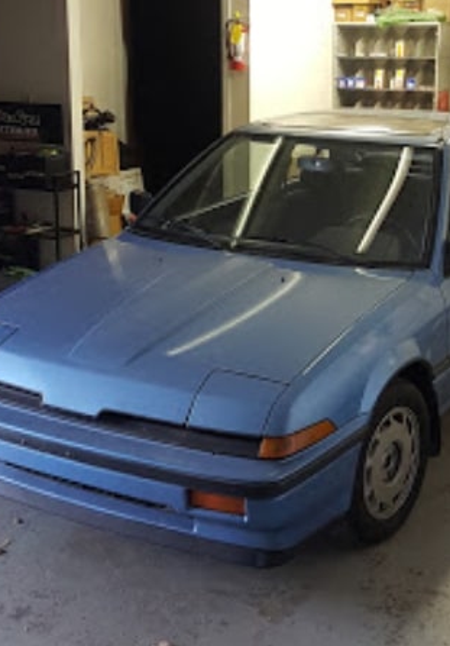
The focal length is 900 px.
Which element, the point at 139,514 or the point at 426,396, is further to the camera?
the point at 426,396

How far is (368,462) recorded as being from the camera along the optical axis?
7.66 ft

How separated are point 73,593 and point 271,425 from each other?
0.71m

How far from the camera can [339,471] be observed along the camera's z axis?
2.17 metres

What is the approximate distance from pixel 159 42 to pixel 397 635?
1.60 meters

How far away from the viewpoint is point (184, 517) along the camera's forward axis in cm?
205

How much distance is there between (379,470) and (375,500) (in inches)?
3.5

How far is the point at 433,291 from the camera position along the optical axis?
2583 millimetres

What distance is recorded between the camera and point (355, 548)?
2476mm

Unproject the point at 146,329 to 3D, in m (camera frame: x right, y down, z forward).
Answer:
(-0.20, 0.02, 2.31)

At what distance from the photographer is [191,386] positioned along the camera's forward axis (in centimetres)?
209

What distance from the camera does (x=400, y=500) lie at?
2.55 metres

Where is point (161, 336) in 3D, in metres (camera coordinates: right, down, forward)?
(-0.16, 0.03, 2.28)

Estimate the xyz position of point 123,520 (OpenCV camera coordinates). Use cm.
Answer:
(-23, 46, 211)

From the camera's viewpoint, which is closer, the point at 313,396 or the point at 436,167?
the point at 313,396

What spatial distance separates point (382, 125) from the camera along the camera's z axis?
315cm

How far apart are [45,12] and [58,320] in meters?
0.96

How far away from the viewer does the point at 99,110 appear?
3105 mm

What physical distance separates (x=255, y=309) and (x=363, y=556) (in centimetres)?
74

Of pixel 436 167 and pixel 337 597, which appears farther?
pixel 436 167

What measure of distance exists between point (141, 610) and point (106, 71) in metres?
1.62
